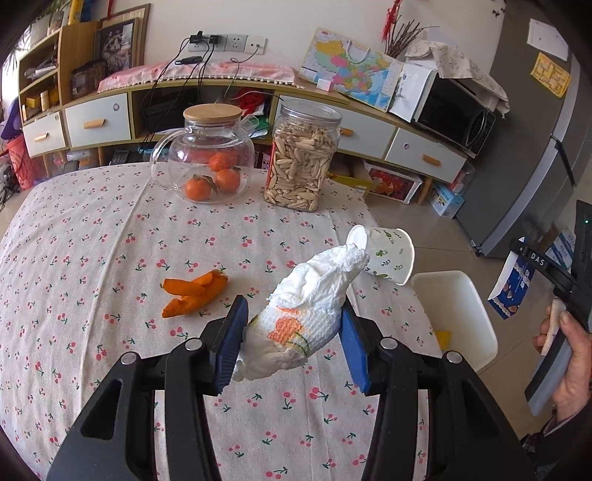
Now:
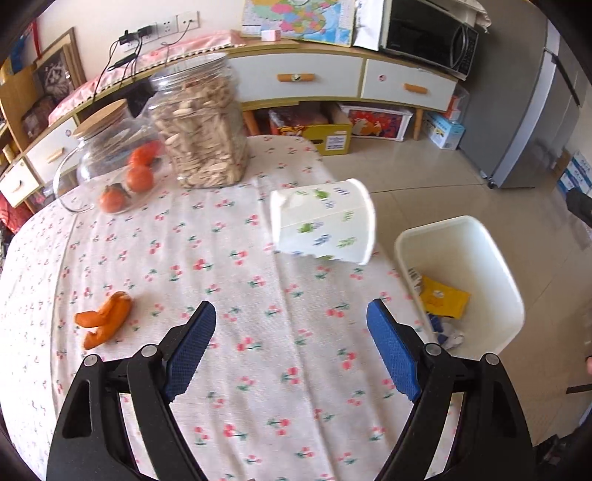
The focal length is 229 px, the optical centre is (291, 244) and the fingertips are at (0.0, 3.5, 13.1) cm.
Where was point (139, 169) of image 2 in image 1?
[231, 172]
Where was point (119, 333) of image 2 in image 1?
[206, 307]
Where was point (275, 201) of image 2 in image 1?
[361, 232]
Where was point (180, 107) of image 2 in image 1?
[302, 141]
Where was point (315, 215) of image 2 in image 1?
[385, 246]
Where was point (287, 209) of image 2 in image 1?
[371, 239]
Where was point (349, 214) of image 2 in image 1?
[401, 250]
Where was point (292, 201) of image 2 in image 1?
[372, 234]
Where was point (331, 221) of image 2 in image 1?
[392, 252]
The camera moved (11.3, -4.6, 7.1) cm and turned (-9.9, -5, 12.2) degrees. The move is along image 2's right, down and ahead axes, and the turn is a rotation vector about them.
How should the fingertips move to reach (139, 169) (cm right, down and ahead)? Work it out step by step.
Same point in image 1: (231, 172)
Lens distortion: too large to triangulate
Depth ≈ 24.2 cm
Right of the camera ≈ -20.1 cm
Down from the camera ≈ -10.0 cm
Offset = (right, down, depth) - fingertips = (-20.1, -10.0, 24.2) - (0.0, 3.5, 13.1) = (-20.1, -13.5, 11.1) cm
Would closing now pinch that exact spot? no
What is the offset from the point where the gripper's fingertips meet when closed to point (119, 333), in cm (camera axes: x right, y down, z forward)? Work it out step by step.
Same point in image 1: (206, 307)
Lens distortion: too large to triangulate
Depth ≈ 16.4 cm
Right of the camera ≈ -16.9 cm
Down from the camera ≈ 8.7 cm
Offset = (right, down, depth) - fingertips = (-16.9, 8.7, 16.4) - (0.0, 3.5, 13.1) = (-16.9, 5.2, 3.3) cm
Would closing now pinch that exact spot? no
